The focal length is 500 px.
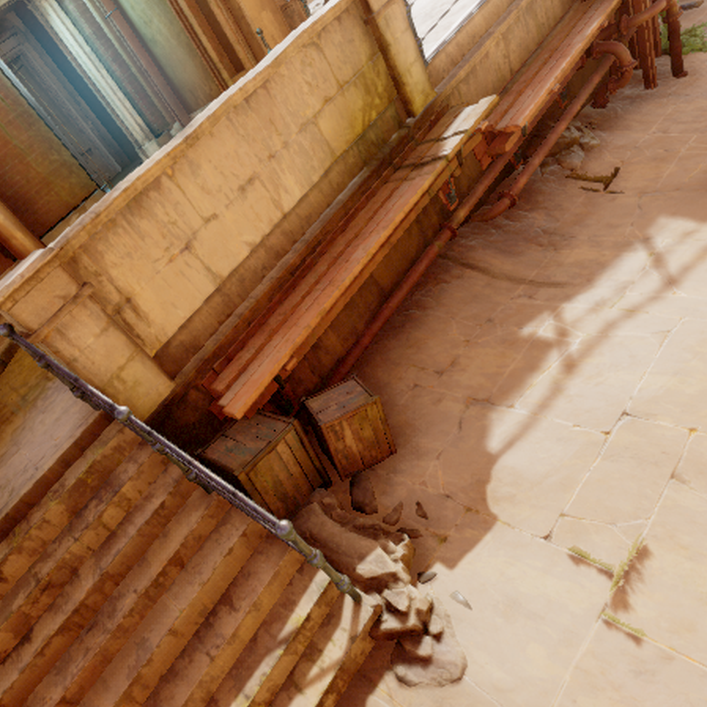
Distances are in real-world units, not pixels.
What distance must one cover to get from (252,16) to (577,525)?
9628 mm

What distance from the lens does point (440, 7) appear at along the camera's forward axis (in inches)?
333

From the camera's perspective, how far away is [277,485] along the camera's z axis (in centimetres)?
419

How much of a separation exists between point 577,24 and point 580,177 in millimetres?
2218

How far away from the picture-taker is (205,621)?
3301 millimetres

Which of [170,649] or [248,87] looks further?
[248,87]

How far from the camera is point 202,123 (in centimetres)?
446

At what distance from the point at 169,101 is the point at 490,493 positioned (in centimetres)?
1111

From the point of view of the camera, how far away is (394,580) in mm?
3399

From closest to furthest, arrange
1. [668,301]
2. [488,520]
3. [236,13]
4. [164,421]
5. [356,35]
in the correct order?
1. [488,520]
2. [164,421]
3. [668,301]
4. [356,35]
5. [236,13]

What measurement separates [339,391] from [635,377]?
253cm

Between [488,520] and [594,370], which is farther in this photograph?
[594,370]

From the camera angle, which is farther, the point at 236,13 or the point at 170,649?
the point at 236,13

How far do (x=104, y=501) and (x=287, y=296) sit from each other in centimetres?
257

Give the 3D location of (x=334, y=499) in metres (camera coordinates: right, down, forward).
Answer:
(-0.17, 1.24, 4.13)

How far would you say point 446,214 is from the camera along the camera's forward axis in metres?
6.94

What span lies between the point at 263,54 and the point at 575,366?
321 inches

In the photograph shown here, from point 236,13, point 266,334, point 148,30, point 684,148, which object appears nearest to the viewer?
point 266,334

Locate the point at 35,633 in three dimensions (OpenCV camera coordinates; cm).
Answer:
(-226, 200, 321)

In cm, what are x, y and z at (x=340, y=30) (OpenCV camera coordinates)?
(-17, -329, 552)

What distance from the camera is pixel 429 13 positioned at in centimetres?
856

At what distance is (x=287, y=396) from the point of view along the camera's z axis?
5281mm

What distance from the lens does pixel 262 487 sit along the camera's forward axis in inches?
160
